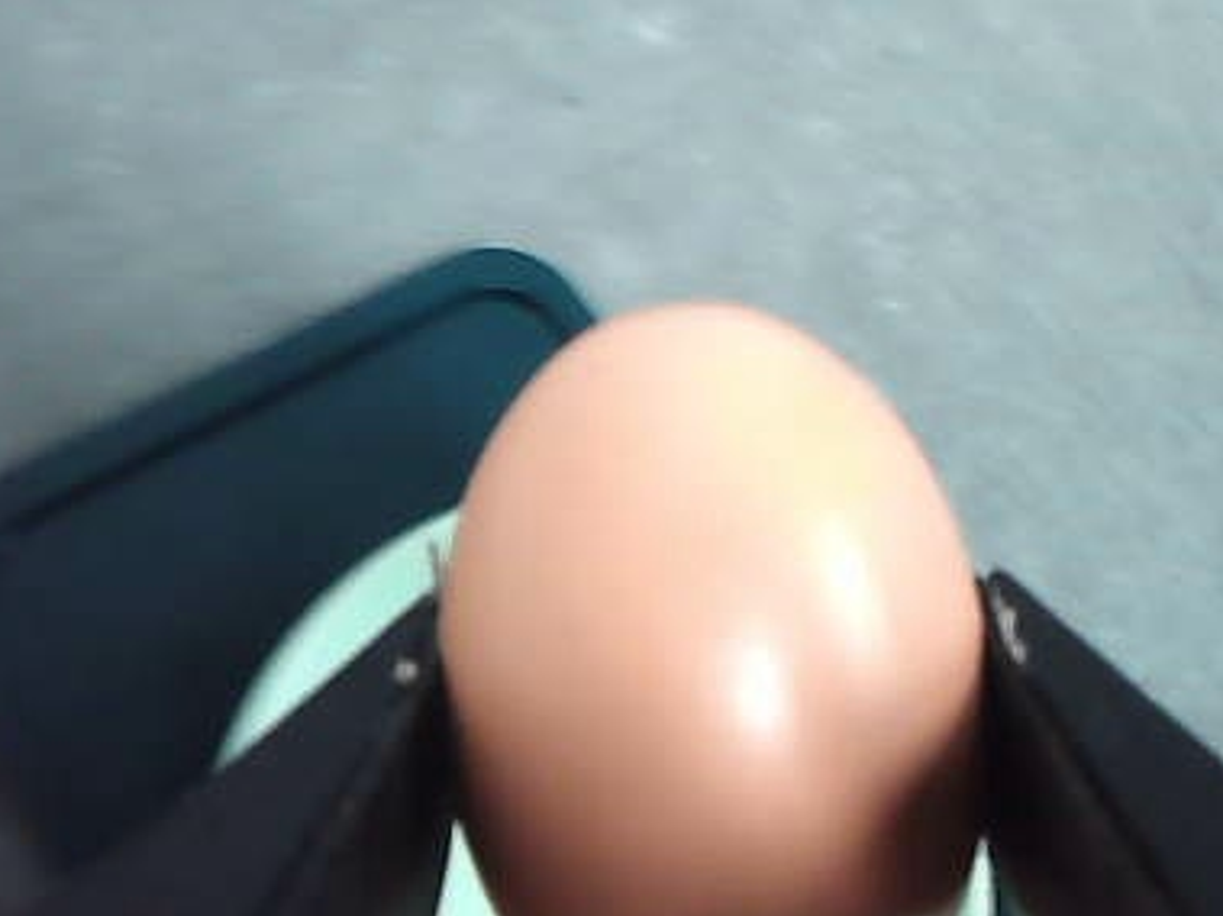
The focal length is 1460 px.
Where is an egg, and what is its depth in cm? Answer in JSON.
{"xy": [714, 633], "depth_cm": 9.7}
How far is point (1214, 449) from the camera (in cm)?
41.0
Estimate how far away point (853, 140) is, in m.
0.447
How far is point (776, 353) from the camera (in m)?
0.113
